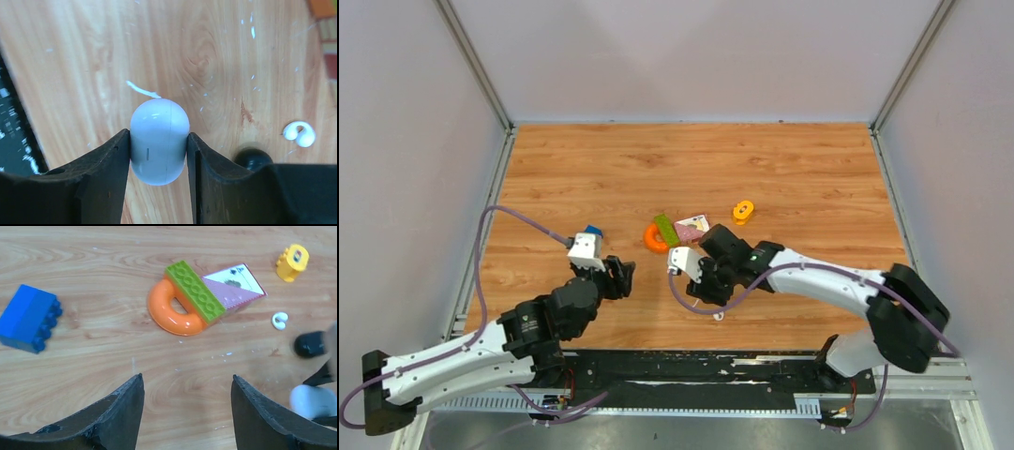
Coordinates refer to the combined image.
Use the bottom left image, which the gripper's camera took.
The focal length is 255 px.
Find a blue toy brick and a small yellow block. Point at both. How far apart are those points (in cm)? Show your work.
Blue toy brick: pixel (28, 318), depth ≈ 26.5 cm
Small yellow block: pixel (292, 261), depth ≈ 42.0 cm
Gap in the image plane ≈ 35.9 cm
Depth gap = 42.0 - 26.5 = 15.5 cm
Total distance = √(gap in the image plane² + depth gap²) = √(35.9² + 15.5²) = 39.1 cm
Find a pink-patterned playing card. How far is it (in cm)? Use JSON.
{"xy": [235, 287], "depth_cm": 37.6}
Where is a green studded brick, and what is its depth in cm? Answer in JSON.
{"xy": [194, 290], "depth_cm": 34.7}
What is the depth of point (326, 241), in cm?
52.6
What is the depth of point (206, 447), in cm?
29.6
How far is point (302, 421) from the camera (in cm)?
9.1
